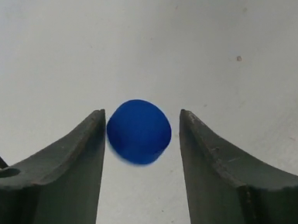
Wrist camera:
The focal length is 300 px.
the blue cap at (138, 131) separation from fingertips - 8 millimeters
